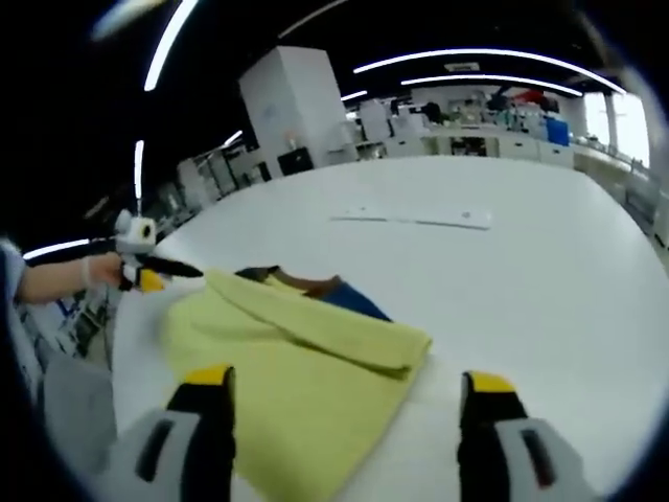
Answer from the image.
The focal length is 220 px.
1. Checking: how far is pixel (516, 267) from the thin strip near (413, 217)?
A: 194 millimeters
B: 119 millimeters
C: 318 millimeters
A: 194 millimeters
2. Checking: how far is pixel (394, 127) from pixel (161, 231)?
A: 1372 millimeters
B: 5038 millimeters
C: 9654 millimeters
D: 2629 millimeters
B: 5038 millimeters
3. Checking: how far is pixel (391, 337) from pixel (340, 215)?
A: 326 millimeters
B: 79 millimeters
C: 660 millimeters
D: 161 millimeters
A: 326 millimeters
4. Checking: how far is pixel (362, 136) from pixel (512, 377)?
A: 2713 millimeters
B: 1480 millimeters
A: 2713 millimeters
